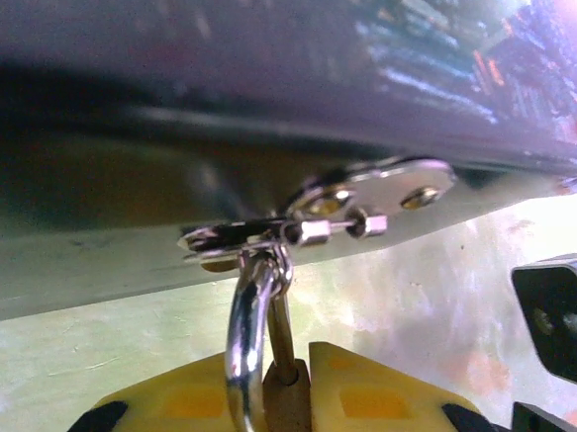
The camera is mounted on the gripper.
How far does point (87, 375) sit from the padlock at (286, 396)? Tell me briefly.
The actual distance between the padlock at (286, 396) and point (87, 375) is close to 54 mm.

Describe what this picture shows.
A close-up shows a metal padlock hanging from a shiny hasp on the underside of a dark, glossy surface, with yellow gripper fingers at the bottom and a pale, stained wall behind.

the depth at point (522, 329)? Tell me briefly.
From the viewpoint of this photo, point (522, 329) is 275 mm away.

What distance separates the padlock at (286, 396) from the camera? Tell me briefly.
Relative to the camera, the padlock at (286, 396) sits at a depth of 80 mm.

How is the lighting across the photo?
It is uneven, with a bright, washed-out area on the right and darker shadow under the glossy edge on the left.

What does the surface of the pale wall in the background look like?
It looks uneven and blotchy, with faint stains and small marks.

